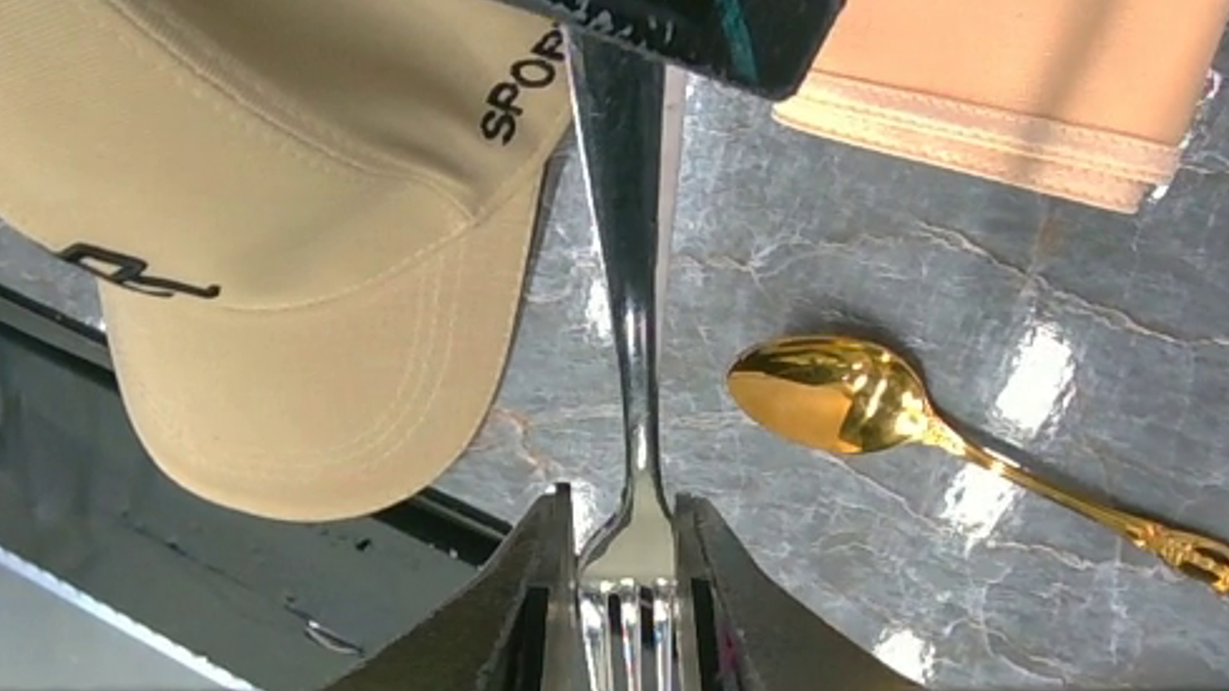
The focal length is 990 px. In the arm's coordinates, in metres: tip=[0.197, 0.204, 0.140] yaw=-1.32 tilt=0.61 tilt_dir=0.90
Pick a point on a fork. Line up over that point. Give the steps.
Fork: pixel (627, 94)
Going straight down, the gripper lands at: (623, 516)
Offset right in the image ~ 0.012 m
Offset up in the image ~ 0.065 m
Image right, in the arm's axes = (cos(yaw), sin(yaw)) = (cos(-1.32), sin(-1.32)) = (0.248, -0.969)
Image up, in the arm's axes = (-sin(yaw), cos(yaw)) = (0.969, 0.248)
Move = offset right * image right + offset up * image up = 0.012 * (0.248, -0.969) + 0.065 * (0.969, 0.248) = (0.066, 0.004) m
Goal = tip + move = (0.197, 0.204) + (0.066, 0.004) = (0.263, 0.208) m
Length of the move = sqrt(0.066**2 + 0.004**2) = 0.066 m
Lined up already (within 0.02 m)? 0.066 >= 0.02, so no
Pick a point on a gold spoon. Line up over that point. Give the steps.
Gold spoon: pixel (828, 390)
Going straight down, the gripper lands at: (623, 516)
Offset right in the image ~ 0.008 m
Offset up in the image ~ -0.024 m, ignoring height (the point only appears above the landing spot because of the viewpoint)
Image right, in the arm's axes = (cos(yaw), sin(yaw)) = (cos(-1.32), sin(-1.32)) = (0.248, -0.969)
Image up, in the arm's axes = (-sin(yaw), cos(yaw)) = (0.969, 0.248)
Move = offset right * image right + offset up * image up = 0.008 * (0.248, -0.969) + (-0.024) * (0.969, 0.248) = (-0.021, -0.014) m
Goal = tip + move = (0.197, 0.204) + (-0.021, -0.014) = (0.176, 0.190) m
Length of the move = sqrt((-0.021)**2 + (-0.014)**2) = 0.025 m
Lined up already (within 0.02 m)? 0.025 >= 0.02, so no
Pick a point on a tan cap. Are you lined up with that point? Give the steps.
Tan cap: pixel (292, 139)
Going straight down, the gripper lands at: (623, 516)
Offset right in the image ~ -0.097 m
Offset up in the image ~ 0.043 m
Image right, in the arm's axes = (cos(yaw), sin(yaw)) = (cos(-1.32), sin(-1.32)) = (0.248, -0.969)
Image up, in the arm's axes = (-sin(yaw), cos(yaw)) = (0.969, 0.248)
Move = offset right * image right + offset up * image up = -0.097 * (0.248, -0.969) + 0.043 * (0.969, 0.248) = (0.018, 0.105) m
Goal = tip + move = (0.197, 0.204) + (0.018, 0.105) = (0.215, 0.309) m
Length of the move = sqrt(0.018**2 + 0.105**2) = 0.107 m
Lined up (within 0.02 m)? 0.107 >= 0.02, so no
